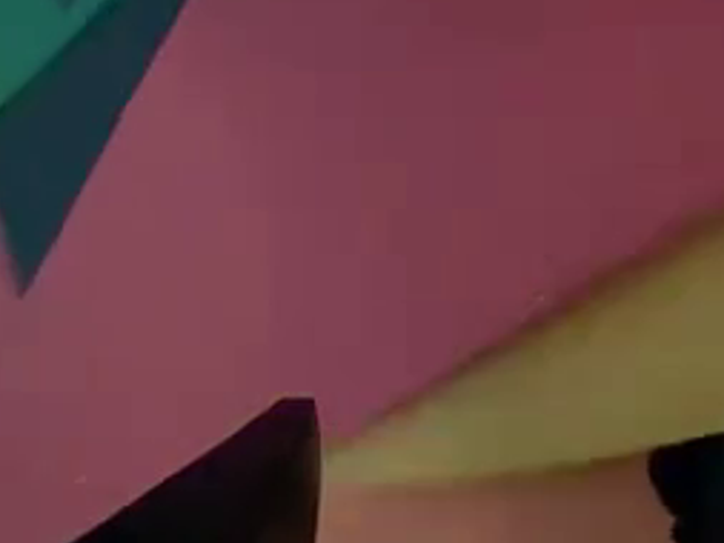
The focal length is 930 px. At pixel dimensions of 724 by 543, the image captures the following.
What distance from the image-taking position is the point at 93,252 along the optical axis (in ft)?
0.676

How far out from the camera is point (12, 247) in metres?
0.235

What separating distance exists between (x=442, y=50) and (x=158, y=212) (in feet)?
0.255

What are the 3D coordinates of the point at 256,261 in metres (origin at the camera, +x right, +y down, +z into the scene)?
(-0.018, -0.002, 0.163)

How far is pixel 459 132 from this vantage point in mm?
130

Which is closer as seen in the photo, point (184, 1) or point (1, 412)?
point (184, 1)

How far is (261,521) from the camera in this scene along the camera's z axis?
2.97 inches

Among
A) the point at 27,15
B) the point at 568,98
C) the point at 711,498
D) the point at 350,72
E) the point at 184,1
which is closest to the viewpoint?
the point at 711,498

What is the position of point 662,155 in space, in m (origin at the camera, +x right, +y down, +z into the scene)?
(0.035, -0.014, 0.107)

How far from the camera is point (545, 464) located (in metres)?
0.117

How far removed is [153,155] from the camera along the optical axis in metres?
0.190

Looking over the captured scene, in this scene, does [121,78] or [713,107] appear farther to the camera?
[121,78]

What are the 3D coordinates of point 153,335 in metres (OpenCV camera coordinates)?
(-0.041, 0.013, 0.187)

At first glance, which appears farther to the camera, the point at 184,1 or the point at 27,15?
the point at 27,15

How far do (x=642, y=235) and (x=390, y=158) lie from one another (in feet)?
0.148

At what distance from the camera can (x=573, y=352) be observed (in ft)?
0.375

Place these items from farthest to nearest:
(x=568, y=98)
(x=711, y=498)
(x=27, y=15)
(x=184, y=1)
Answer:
(x=27, y=15), (x=184, y=1), (x=568, y=98), (x=711, y=498)

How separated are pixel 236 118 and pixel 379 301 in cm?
5.0

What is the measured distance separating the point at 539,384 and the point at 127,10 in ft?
0.424

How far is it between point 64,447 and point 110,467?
2.1cm

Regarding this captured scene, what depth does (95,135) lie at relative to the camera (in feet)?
0.678

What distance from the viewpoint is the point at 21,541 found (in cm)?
22.8

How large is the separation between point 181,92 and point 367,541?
9.4 cm
